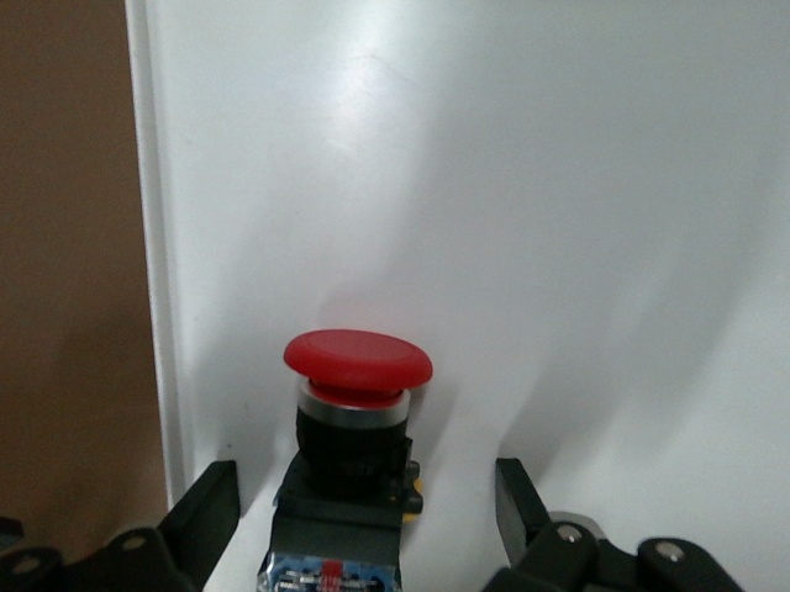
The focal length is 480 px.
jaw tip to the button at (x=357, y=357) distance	5.4 centimeters
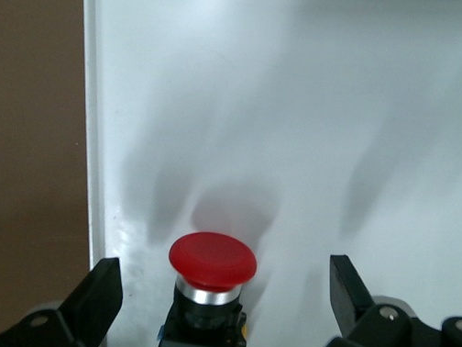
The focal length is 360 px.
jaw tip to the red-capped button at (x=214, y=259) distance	4.0 centimeters
